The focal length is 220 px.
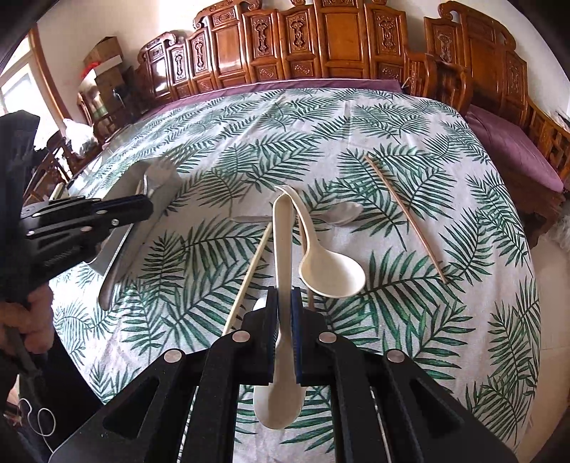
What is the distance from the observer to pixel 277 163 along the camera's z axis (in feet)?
1.04

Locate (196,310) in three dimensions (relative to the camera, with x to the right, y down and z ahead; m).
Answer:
(-0.088, 0.071, 0.202)

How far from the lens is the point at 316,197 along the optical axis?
0.859 ft

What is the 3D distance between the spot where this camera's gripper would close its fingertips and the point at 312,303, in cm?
6.5

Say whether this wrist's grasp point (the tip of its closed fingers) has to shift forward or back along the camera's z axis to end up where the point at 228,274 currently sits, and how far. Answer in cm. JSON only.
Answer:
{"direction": "forward", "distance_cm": 9.2}

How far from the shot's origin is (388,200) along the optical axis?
0.792 ft

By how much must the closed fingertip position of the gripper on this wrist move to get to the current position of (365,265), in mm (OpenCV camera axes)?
(77, -12, 71)

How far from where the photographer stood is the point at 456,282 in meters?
0.17

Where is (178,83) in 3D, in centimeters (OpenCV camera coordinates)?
(-81.0, -120.5, 121.9)

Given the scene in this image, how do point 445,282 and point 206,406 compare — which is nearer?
point 206,406

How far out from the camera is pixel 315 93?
0.49m

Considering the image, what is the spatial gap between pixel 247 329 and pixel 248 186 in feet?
0.79

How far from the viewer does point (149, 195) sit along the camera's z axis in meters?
0.27

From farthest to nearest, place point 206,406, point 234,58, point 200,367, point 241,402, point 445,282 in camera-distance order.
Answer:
point 234,58 > point 445,282 > point 241,402 > point 200,367 > point 206,406

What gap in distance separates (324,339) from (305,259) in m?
0.12

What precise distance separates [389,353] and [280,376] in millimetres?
62

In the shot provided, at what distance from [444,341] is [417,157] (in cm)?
26.8

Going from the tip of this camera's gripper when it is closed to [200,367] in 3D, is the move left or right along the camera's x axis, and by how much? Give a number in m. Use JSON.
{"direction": "left", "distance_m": 0.033}

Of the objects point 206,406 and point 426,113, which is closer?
point 206,406

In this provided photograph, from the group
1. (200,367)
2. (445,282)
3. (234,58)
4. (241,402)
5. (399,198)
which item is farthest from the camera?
(234,58)

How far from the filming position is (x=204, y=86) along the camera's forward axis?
119.7 cm

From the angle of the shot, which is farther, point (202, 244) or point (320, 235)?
point (202, 244)

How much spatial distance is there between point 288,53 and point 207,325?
1350 mm

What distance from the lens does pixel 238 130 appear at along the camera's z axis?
41.5cm

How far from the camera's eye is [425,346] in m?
0.14

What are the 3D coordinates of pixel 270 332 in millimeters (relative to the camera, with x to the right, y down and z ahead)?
(-6, 38, 84)

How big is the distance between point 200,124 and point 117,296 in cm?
47.2
